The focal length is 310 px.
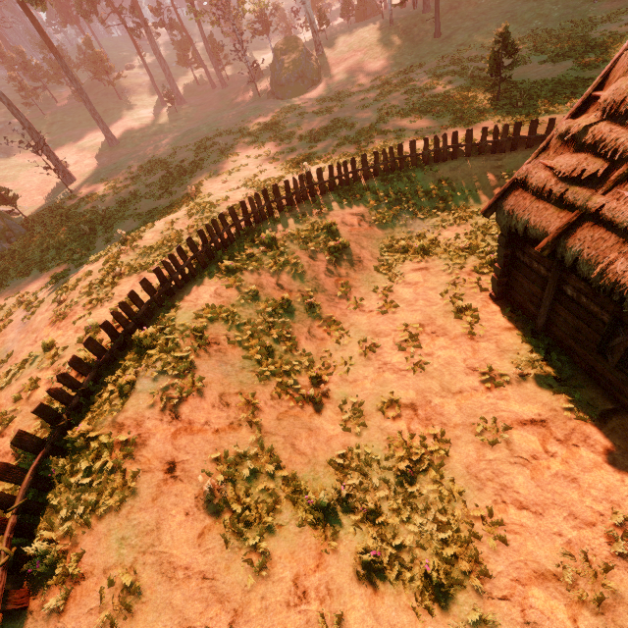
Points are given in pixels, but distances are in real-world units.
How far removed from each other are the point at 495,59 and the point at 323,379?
20.1 metres

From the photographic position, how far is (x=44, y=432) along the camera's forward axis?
7.59m

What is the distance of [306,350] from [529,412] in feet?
21.3

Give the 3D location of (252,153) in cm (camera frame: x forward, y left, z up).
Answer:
(2550, 498, 1303)

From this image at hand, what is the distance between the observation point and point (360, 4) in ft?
151

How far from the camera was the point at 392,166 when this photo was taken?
16.1m

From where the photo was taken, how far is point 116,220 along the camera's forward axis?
73.9 ft

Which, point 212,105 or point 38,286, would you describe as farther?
point 212,105

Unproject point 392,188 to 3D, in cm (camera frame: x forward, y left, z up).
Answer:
(1576, -396, 628)

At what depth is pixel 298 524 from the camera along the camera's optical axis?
6.77 meters

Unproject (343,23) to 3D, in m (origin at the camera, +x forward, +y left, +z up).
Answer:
(56.69, -5.40, 52.52)

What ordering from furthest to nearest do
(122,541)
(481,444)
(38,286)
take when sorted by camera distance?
(38,286)
(481,444)
(122,541)

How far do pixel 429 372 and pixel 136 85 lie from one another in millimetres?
74969

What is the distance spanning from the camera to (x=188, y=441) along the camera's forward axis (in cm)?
725

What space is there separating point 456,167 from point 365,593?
16.6 metres

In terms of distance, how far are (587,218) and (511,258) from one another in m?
2.78

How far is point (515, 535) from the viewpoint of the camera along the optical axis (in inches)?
248

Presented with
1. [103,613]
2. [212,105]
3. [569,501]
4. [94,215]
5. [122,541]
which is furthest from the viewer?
[212,105]

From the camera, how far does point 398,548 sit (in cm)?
669

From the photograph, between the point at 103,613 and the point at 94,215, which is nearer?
the point at 103,613

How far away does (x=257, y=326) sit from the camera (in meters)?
10.8

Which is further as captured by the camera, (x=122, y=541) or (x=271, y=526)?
(x=271, y=526)

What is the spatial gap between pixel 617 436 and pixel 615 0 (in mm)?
36249
